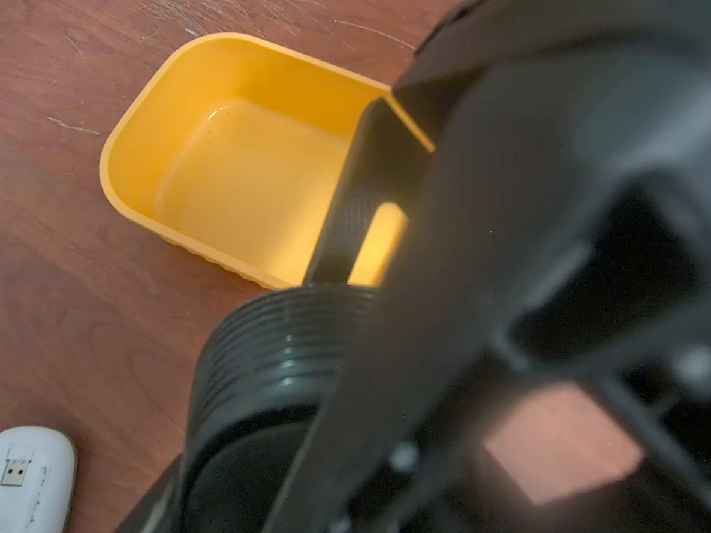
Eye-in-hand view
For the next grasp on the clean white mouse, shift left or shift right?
Left.
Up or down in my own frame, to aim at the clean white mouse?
Down.
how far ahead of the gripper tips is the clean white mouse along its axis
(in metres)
About 0.073 m.
